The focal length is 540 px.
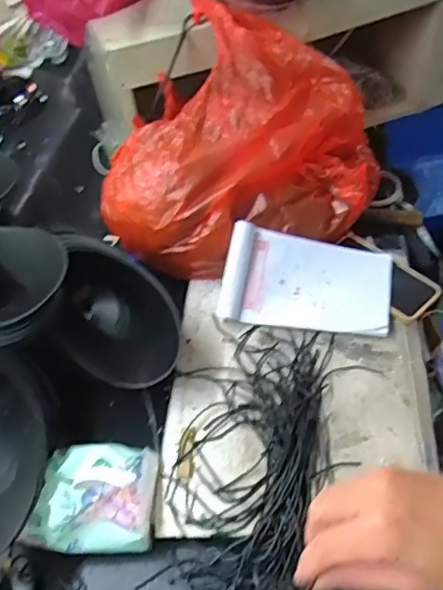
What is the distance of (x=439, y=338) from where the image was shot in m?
0.806

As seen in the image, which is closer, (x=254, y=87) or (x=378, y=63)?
(x=254, y=87)

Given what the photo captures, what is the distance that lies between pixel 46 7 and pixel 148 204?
0.392 m

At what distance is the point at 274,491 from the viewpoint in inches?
22.39

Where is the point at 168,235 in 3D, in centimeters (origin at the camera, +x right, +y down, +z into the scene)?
(-7.1, -8.0, 73.2)

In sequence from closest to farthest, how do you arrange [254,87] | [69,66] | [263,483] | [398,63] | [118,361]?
1. [263,483]
2. [118,361]
3. [254,87]
4. [398,63]
5. [69,66]

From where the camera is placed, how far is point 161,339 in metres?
0.655

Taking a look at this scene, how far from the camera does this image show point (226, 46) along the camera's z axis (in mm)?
748

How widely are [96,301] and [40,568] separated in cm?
36.0

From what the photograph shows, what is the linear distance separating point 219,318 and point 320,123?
0.304 metres

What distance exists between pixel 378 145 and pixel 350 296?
446 millimetres

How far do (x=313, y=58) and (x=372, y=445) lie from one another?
51.9 centimetres

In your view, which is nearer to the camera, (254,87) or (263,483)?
(263,483)

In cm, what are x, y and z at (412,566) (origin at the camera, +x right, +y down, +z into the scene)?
(10.3, 14.6, 28.9)

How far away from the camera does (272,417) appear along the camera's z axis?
630 millimetres

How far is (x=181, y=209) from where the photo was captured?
2.324 ft

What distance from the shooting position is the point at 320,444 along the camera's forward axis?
61.9 cm

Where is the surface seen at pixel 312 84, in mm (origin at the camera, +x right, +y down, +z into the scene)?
(130, -302, 772)

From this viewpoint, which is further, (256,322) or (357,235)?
(357,235)

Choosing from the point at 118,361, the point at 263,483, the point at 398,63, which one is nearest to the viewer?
the point at 263,483

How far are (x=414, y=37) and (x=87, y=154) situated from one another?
24.81 inches

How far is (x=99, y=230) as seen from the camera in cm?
88.6

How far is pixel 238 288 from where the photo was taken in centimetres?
72.7
